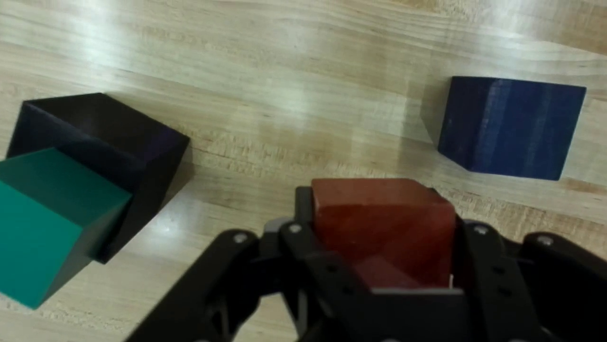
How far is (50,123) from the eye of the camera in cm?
16.9

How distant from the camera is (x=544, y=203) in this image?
244mm

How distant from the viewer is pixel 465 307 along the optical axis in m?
0.089

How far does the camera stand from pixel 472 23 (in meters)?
0.215

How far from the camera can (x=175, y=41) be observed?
223mm

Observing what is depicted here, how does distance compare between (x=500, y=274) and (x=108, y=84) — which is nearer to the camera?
(x=500, y=274)

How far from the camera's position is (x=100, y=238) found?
0.559 ft

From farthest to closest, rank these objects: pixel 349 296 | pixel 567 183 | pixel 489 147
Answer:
pixel 567 183 → pixel 489 147 → pixel 349 296

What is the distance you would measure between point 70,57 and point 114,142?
0.098 metres

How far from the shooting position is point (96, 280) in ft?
0.891

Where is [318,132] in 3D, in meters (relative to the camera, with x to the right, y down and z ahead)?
(0.010, -0.027, 0.236)

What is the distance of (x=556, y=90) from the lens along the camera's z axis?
0.584 feet

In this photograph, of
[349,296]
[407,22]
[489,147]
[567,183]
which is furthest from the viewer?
[567,183]

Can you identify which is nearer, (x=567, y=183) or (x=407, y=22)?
(x=407, y=22)

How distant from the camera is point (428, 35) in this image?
21.8cm

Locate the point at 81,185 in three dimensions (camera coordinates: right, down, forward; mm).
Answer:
(-102, 6, 160)

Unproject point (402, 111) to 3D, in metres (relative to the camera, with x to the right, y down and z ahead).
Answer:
(0.066, -0.040, 0.231)

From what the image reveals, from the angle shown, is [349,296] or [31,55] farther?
[31,55]

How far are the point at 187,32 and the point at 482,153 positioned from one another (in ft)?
0.625

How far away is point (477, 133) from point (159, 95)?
19.8cm

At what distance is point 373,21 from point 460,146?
0.093 m

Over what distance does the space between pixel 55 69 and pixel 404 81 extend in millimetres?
230

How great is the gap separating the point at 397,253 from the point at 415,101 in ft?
0.415
